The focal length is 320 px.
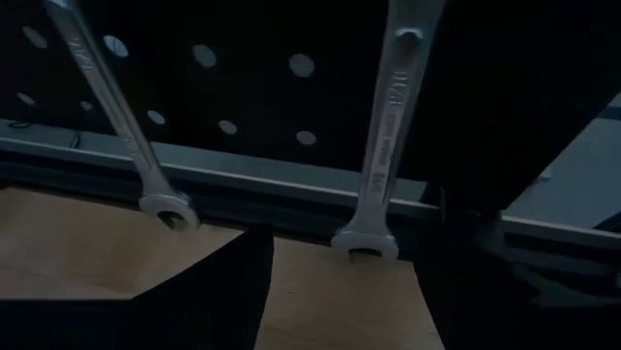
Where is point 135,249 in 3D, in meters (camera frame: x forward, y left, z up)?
(0.158, 0.089, -0.037)

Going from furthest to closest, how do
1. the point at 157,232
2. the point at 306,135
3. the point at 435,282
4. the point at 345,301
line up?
1. the point at 157,232
2. the point at 345,301
3. the point at 306,135
4. the point at 435,282

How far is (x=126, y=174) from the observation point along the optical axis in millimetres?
160

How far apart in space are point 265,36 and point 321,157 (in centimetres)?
5.2

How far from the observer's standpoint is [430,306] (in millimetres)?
93

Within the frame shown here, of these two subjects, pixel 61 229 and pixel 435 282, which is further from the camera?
pixel 61 229

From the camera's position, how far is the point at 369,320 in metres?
0.136

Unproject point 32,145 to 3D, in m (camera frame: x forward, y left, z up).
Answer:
(0.173, 0.154, 0.017)

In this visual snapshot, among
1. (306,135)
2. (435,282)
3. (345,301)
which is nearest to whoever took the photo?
(435,282)

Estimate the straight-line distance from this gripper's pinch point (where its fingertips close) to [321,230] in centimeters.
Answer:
3.7

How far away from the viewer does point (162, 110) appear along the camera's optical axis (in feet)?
0.410

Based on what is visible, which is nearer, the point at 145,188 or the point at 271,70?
the point at 271,70

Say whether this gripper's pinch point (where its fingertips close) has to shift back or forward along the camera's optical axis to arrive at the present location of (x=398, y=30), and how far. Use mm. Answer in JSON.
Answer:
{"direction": "back", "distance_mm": 37}

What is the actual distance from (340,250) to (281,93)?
74 mm

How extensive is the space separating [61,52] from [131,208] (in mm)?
84

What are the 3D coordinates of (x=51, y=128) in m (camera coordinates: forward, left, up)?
(0.166, 0.138, 0.025)

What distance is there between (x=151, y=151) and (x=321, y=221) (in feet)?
0.252

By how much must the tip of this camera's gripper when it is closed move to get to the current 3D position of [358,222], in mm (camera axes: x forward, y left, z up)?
(17, -8, 0)

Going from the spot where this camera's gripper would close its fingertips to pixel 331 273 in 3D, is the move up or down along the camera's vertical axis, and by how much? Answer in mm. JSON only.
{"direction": "down", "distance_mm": 27}

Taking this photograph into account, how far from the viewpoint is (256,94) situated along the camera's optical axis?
107 millimetres

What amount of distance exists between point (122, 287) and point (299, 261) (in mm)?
84

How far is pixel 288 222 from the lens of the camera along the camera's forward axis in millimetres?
148

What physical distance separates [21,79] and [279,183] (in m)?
0.115

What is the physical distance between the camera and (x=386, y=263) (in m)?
0.149

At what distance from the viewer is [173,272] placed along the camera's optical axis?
151mm

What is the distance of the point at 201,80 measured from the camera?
108 mm

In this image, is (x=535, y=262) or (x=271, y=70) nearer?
(x=271, y=70)
